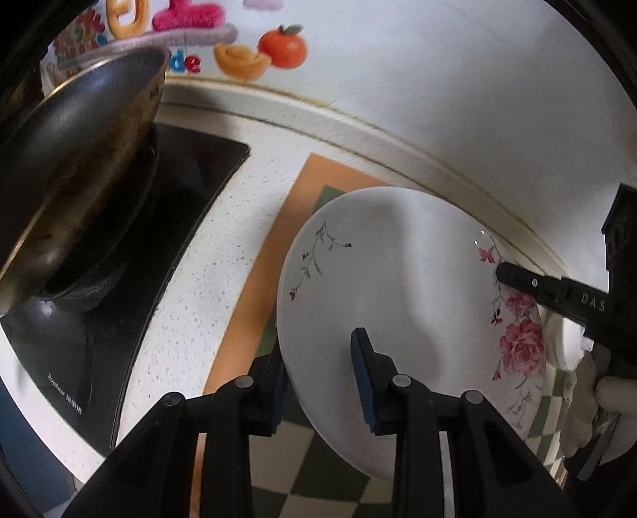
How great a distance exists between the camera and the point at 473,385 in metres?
0.149

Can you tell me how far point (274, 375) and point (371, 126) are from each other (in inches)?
14.53

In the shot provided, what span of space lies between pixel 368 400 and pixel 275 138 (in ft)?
1.160

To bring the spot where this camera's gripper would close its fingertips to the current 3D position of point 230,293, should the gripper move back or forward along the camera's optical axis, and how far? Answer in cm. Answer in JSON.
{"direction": "forward", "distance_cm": 11.4}

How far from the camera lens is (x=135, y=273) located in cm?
22.3

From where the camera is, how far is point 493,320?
0.169 metres

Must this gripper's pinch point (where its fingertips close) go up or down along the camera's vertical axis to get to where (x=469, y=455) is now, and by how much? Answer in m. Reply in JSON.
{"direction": "down", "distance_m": 0.019}

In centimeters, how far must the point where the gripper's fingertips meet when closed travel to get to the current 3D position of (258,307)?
13.3

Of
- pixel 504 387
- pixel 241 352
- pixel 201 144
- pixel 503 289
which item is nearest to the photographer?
pixel 504 387

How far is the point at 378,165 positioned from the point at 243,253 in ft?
0.775

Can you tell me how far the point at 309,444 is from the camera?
0.204m

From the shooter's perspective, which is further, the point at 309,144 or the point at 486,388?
the point at 309,144

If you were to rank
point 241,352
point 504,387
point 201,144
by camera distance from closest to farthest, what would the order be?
1. point 504,387
2. point 241,352
3. point 201,144

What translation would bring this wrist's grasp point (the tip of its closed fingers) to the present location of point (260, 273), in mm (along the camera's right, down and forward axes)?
(-67, -33, 127)

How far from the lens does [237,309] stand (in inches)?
9.48

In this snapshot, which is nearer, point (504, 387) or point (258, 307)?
point (504, 387)

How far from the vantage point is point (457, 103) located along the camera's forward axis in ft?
0.802

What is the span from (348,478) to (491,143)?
48.9 centimetres

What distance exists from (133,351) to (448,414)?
28.6cm

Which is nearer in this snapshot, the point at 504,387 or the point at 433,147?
the point at 504,387

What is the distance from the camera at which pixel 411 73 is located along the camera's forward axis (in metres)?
0.231

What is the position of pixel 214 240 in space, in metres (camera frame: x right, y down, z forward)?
(-0.123, -0.035, 0.258)

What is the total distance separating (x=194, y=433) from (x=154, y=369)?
198 millimetres

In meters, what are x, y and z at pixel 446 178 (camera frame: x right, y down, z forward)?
(0.203, -0.153, 0.348)

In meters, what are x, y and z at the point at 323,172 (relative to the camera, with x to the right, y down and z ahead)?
(0.000, -0.135, 0.314)

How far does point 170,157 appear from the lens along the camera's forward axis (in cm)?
27.2

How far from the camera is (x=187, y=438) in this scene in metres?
0.058
